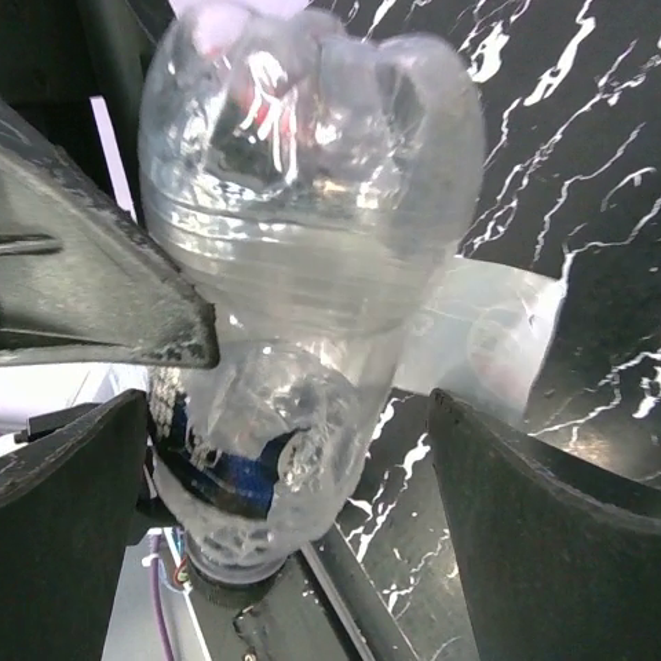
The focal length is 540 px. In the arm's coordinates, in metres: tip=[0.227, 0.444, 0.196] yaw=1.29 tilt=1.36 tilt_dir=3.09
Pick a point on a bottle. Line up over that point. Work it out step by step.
Bottle: at (313, 154)
Spot straight below the gripper: (289, 406)
Error right in the image ≈ 0.065 m
Error up in the image ≈ 0.013 m
Image right, in the arm's axes = (cos(yaw), sin(yaw)) = (cos(1.29), sin(1.29)) = (0.277, 0.961)
Image up, in the arm's axes = (-sin(yaw), cos(yaw)) = (-0.961, 0.277)
Move = error right * image right + error up * image up = 0.065 * (0.277, 0.961) + 0.013 * (-0.961, 0.277) = (0.006, 0.066) m
Target = tip + move = (0.227, 0.444) + (0.006, 0.066) = (0.233, 0.510) m
Length of the move = sqrt(0.006^2 + 0.066^2) = 0.066 m
Lined up before moving (within 0.02 m)? 0.066 >= 0.02, so no
